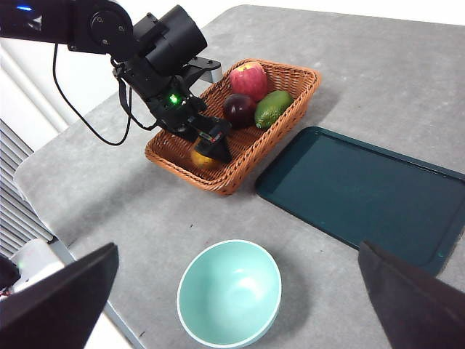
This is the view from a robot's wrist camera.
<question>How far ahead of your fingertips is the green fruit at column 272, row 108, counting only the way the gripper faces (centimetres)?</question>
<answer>approximately 44.0 centimetres</answer>
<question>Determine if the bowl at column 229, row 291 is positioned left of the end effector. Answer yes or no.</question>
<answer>yes</answer>
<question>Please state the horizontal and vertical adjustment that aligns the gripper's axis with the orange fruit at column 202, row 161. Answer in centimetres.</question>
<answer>left by 6.0 centimetres; down by 10.4 centimetres</answer>
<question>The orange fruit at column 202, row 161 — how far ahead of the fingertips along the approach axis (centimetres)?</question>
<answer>approximately 40.6 centimetres</answer>
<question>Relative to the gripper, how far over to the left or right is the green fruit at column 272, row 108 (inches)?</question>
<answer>right by 2.2 inches</answer>
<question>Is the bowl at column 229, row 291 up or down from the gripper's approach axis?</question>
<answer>down</answer>
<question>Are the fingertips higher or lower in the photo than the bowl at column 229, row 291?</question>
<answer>higher</answer>
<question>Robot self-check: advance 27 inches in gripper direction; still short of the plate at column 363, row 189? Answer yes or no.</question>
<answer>no</answer>
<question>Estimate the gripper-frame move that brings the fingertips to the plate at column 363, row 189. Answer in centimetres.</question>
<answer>right by 17.4 centimetres; down by 11.5 centimetres; forward by 31.5 centimetres</answer>
